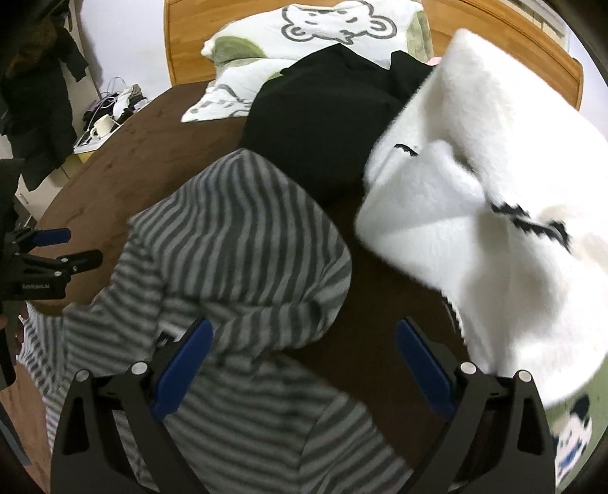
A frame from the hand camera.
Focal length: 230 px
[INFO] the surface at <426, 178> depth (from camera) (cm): 16.7
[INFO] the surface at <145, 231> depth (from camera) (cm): 24.6
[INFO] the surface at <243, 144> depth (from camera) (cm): 34.6
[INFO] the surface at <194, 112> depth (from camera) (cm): 45.5
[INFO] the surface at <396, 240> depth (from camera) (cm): 22.9
